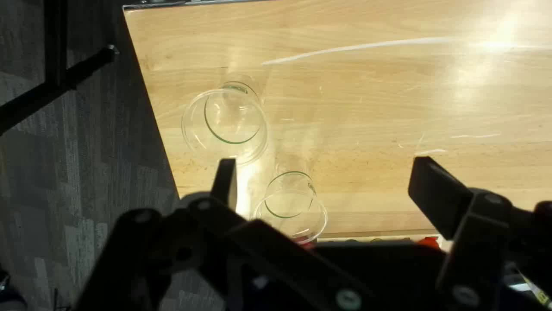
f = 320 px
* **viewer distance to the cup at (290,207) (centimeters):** 50.7
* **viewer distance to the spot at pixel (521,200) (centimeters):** 46.1
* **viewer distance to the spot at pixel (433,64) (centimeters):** 37.4
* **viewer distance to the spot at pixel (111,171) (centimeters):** 152.6
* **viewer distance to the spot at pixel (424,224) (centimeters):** 50.3
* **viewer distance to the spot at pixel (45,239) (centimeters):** 183.0
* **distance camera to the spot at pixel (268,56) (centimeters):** 38.7
